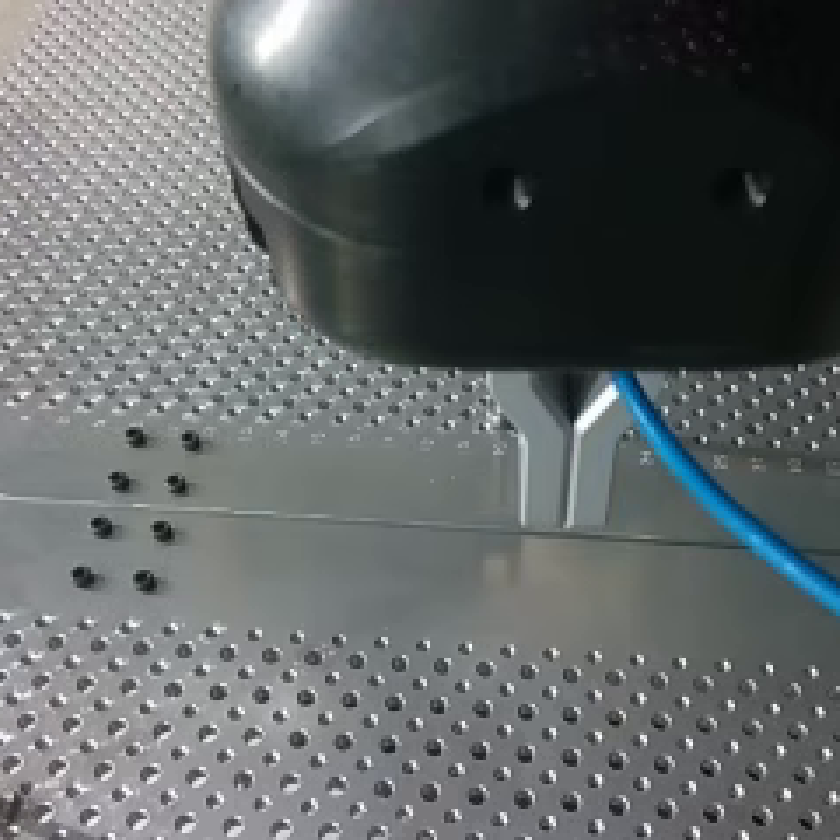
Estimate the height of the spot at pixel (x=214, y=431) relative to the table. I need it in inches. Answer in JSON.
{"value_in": 0.0}
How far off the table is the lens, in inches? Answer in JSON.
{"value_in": 17.3}
